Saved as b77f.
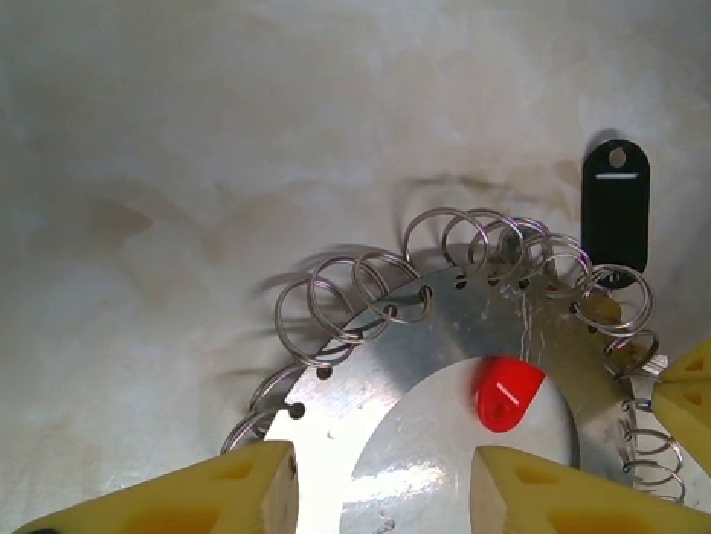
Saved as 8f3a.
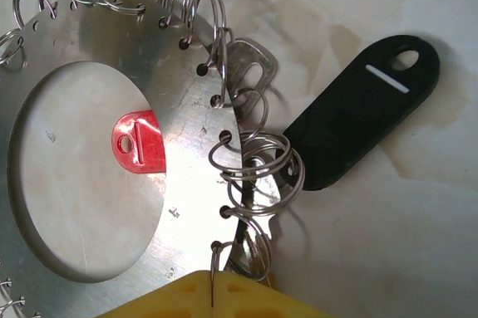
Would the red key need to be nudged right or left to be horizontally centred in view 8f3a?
right
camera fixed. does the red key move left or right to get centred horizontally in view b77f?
left
